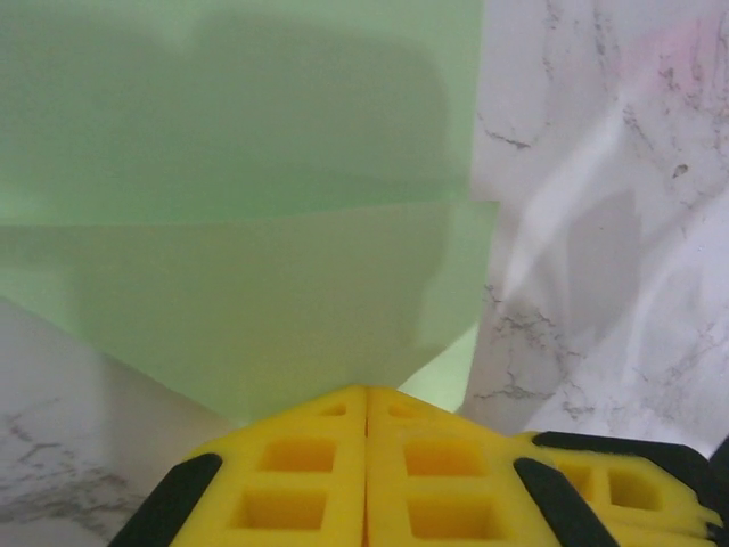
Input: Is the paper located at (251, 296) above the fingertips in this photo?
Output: Yes.
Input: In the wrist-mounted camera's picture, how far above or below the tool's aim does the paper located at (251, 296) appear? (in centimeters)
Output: Up: 3.2 cm.
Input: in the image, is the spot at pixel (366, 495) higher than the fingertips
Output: No.
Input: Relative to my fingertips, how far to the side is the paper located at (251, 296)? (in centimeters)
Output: Left: 2.0 cm.
